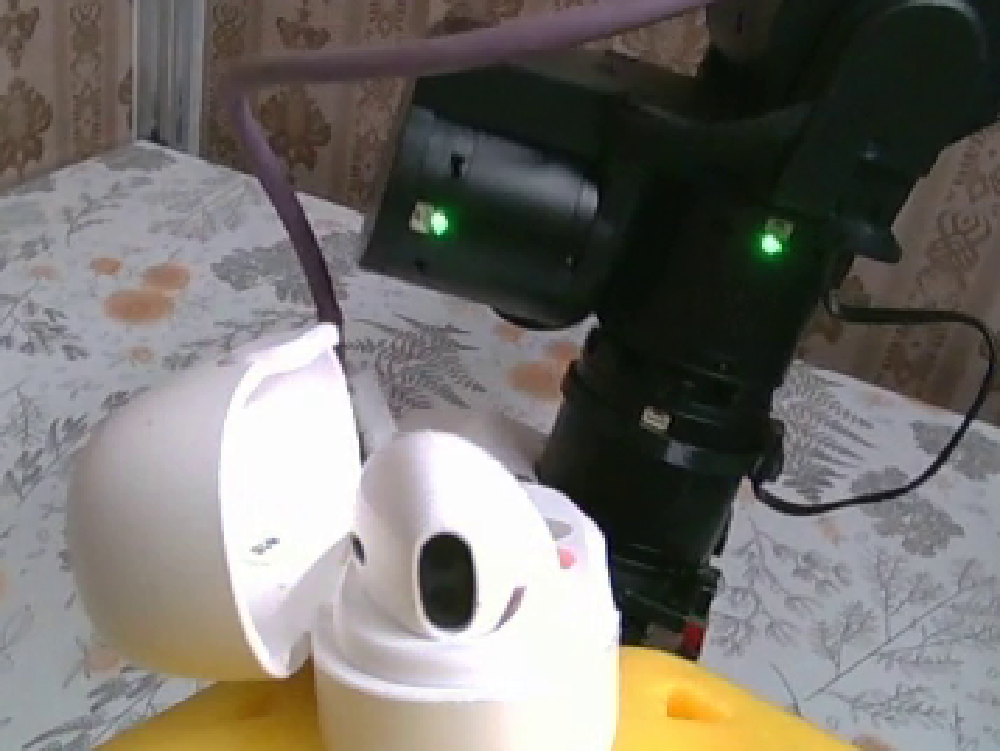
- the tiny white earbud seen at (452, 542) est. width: 0.012 m
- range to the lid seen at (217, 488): 0.066 m
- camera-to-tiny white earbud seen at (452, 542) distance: 0.068 m
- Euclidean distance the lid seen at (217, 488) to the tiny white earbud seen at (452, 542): 0.015 m
